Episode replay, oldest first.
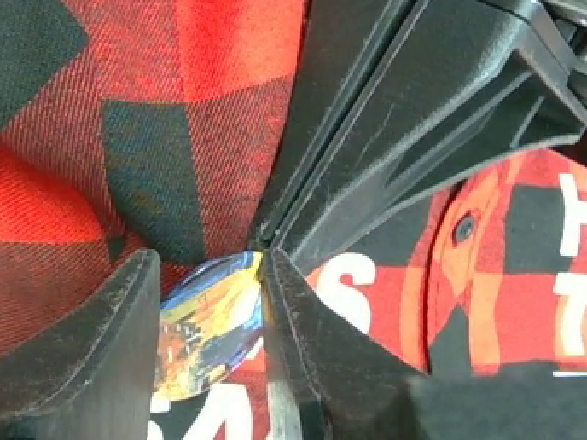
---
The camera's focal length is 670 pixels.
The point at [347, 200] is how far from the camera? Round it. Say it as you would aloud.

Sixteen centimetres.

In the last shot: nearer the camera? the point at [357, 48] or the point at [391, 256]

The point at [357, 48].

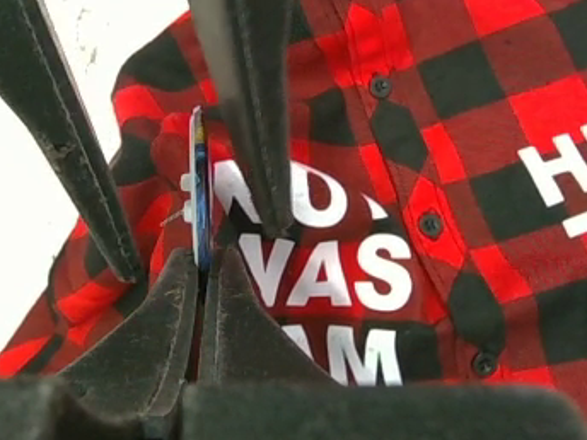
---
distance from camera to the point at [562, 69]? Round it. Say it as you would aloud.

Thirty-six centimetres.

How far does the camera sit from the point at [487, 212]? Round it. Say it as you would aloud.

Thirty-five centimetres.

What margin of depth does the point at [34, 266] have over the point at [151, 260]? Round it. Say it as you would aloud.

Eleven centimetres.

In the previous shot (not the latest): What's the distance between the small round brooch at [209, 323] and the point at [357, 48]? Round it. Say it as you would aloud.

Seven centimetres.

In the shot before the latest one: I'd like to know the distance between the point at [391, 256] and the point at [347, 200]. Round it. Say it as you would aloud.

Eleven centimetres.

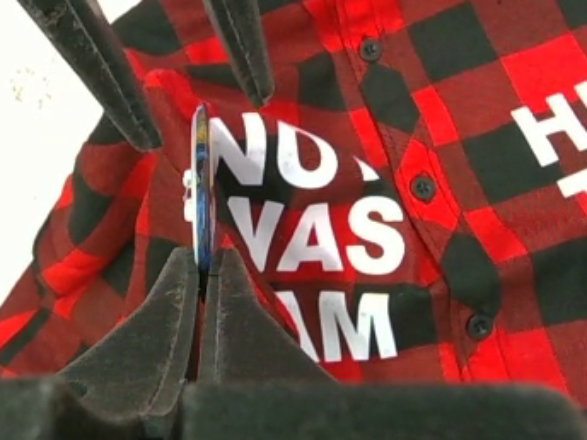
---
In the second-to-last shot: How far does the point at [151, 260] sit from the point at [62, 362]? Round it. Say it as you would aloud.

Eleven centimetres.

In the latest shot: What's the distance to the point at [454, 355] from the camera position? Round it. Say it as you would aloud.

Thirty-three centimetres.

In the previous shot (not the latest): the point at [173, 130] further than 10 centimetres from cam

Yes.

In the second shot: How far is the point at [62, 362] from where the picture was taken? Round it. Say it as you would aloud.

Thirty-seven centimetres.

